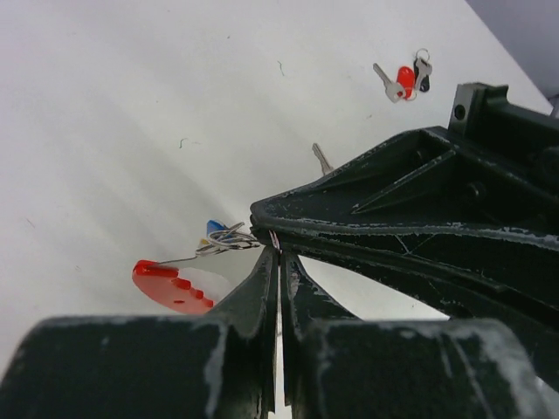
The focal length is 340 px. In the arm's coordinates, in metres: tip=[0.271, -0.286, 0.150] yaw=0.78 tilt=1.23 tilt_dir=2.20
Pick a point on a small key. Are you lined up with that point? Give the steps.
Small key: pixel (395, 91)
Where the gripper would land if lowered straight down: (279, 252)
Offset right in the picture: about 0.198 m
Offset up in the picture: about 0.229 m
Picture right, in the arm's axes = (cos(yaw), sin(yaw)) = (cos(0.78), sin(0.78)) = (0.711, 0.703)
Picture up, in the arm's axes = (-sin(yaw), cos(yaw)) = (-0.703, 0.711)
Move = offset right * picture right + offset up * picture up = 0.198 * (0.711, 0.703) + 0.229 * (-0.703, 0.711) = (-0.020, 0.302) m
Target = tip + move = (0.271, -0.286) + (-0.020, 0.302) = (0.251, 0.016) m
Length of the move = sqrt((-0.020)^2 + 0.302^2) = 0.303 m
Lined up (within 0.02 m)? 0.303 >= 0.02, so no
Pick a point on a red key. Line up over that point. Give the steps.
Red key: pixel (406, 76)
Where the gripper would land if lowered straight down: (279, 252)
Offset right in the picture: about 0.218 m
Offset up in the picture: about 0.254 m
Picture right, in the arm's axes = (cos(yaw), sin(yaw)) = (cos(0.78), sin(0.78)) = (0.711, 0.703)
Picture up, in the arm's axes = (-sin(yaw), cos(yaw)) = (-0.703, 0.711)
Move = offset right * picture right + offset up * picture up = 0.218 * (0.711, 0.703) + 0.254 * (-0.703, 0.711) = (-0.024, 0.334) m
Target = tip + move = (0.271, -0.286) + (-0.024, 0.334) = (0.247, 0.048) m
Length of the move = sqrt((-0.024)^2 + 0.334^2) = 0.335 m
Lined up already (within 0.02 m)? 0.335 >= 0.02, so no
